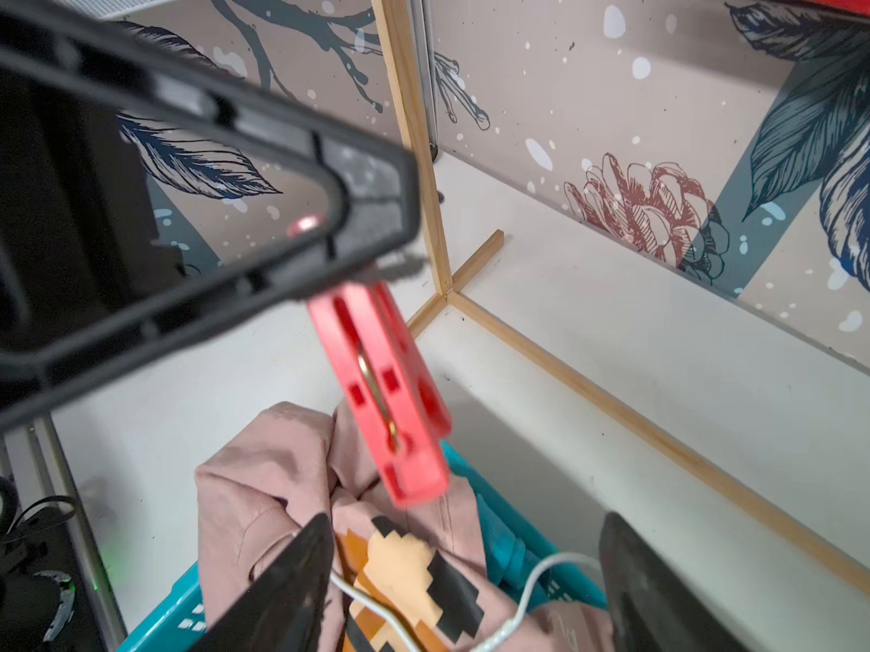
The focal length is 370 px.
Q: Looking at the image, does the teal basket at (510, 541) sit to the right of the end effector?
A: yes
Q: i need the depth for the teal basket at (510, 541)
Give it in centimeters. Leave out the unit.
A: 23.4
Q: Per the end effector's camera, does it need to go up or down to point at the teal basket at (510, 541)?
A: down
